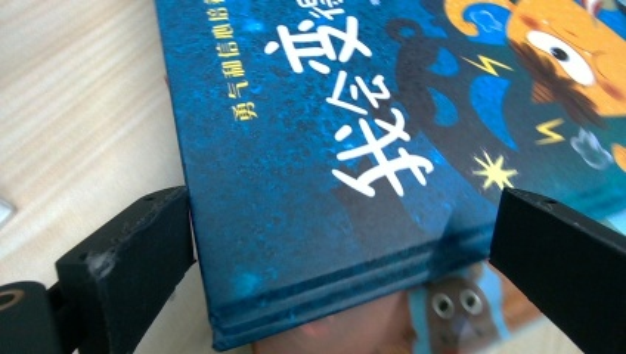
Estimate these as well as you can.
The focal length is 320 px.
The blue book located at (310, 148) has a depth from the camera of 9.8 cm.
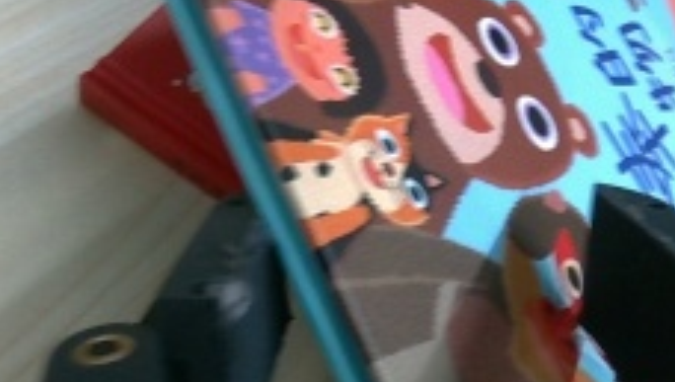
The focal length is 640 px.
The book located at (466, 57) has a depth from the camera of 12.5 cm.
